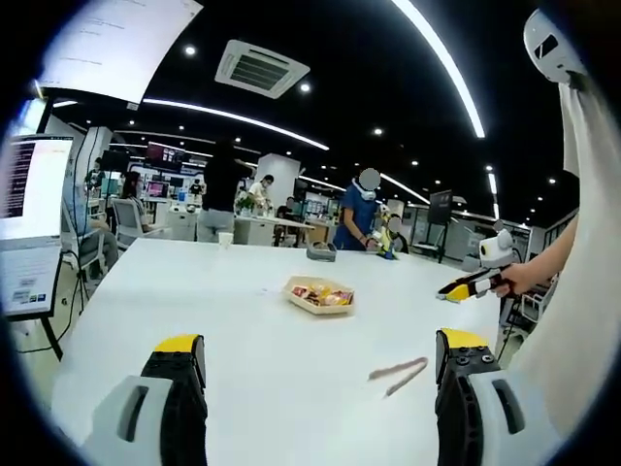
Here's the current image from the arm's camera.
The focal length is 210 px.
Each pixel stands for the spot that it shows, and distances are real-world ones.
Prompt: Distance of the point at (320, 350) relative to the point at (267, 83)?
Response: About 2729 millimeters.

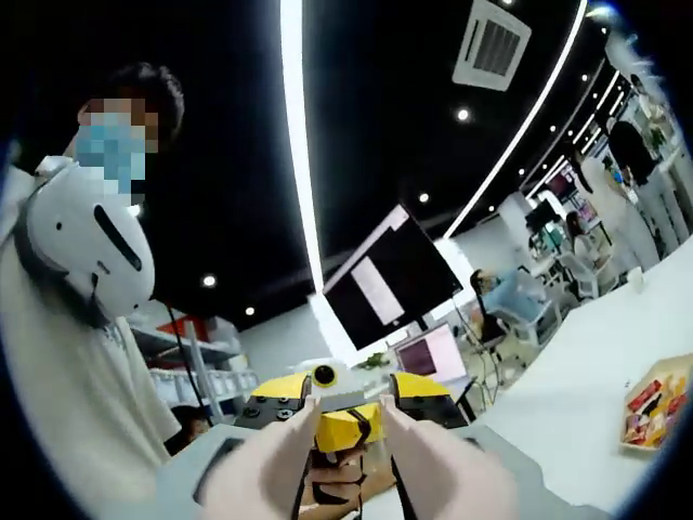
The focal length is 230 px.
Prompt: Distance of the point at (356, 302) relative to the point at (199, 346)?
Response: About 1779 millimeters.

